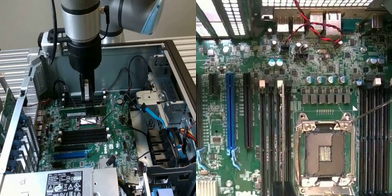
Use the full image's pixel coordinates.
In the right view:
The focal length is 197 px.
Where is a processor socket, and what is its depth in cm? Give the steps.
Position in the image: (325, 151)
Opposite edges: (324, 120), (324, 194)
Size in the image = 194 − 120 = 74 px
Actual size ≈ 9.1 cm
Distance = focal length × actual size ÷ size in the image = 197 × 9.1 ÷ 74 = 24.2 cm
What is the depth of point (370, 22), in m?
0.22
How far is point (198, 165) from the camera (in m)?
0.24
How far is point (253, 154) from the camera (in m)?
0.25
